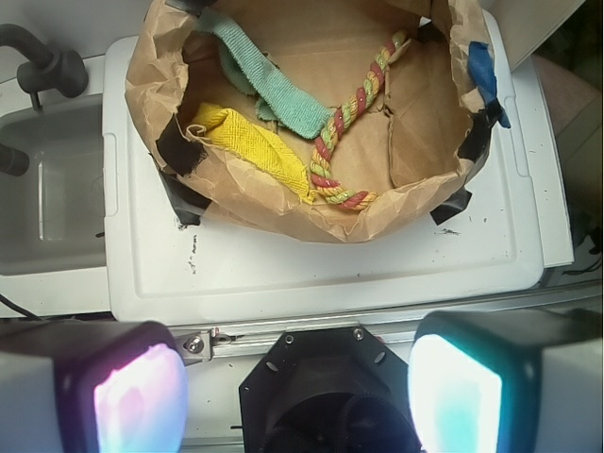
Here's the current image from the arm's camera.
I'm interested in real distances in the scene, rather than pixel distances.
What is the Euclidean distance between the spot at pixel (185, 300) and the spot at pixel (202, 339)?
3.8 centimetres
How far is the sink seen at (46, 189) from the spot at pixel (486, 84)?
41.0 centimetres
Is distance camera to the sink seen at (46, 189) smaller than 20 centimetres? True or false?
False
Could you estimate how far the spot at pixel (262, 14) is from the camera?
27.8 centimetres
